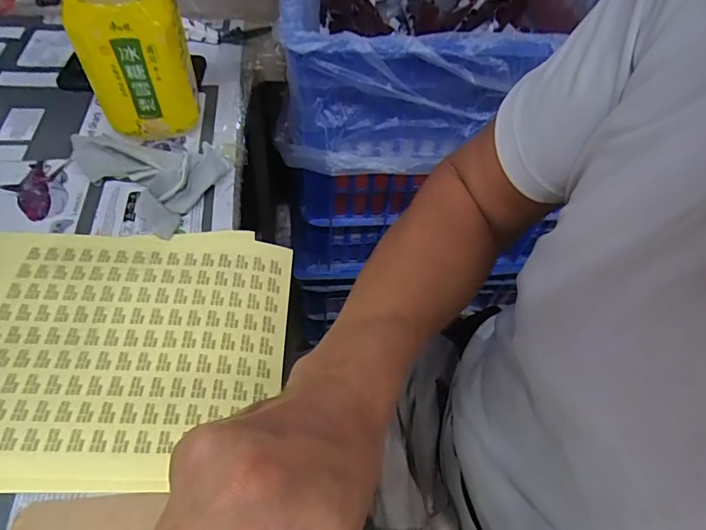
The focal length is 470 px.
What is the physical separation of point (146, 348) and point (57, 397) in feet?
0.219

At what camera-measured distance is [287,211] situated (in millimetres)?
1477

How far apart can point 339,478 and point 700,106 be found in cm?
21.1

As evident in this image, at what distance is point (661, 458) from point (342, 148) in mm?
462

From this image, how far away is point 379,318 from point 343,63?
324 millimetres

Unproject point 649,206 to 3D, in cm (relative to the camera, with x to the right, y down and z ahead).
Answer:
(12.9, -2.5, 20.4)

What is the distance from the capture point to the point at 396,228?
0.353m

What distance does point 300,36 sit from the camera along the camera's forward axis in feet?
1.589

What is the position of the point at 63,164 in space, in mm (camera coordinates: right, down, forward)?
(-298, -103, 485)

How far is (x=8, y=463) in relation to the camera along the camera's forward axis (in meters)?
0.313

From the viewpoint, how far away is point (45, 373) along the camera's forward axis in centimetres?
35.1

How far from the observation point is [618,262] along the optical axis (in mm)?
216

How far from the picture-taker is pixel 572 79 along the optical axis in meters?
0.266

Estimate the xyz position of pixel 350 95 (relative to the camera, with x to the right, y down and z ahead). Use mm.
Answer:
(-2, -190, 528)

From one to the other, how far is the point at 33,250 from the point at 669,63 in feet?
1.566

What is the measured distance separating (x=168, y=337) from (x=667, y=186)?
343 mm

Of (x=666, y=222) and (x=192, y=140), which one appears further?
(x=192, y=140)

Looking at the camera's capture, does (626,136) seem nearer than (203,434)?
No

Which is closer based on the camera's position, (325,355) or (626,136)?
(626,136)

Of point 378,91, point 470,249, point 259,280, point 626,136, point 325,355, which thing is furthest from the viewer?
point 378,91

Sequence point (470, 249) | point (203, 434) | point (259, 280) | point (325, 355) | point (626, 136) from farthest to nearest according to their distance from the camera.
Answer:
point (259, 280), point (470, 249), point (325, 355), point (626, 136), point (203, 434)

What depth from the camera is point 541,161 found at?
0.285 meters

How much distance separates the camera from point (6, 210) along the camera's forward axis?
44.8cm
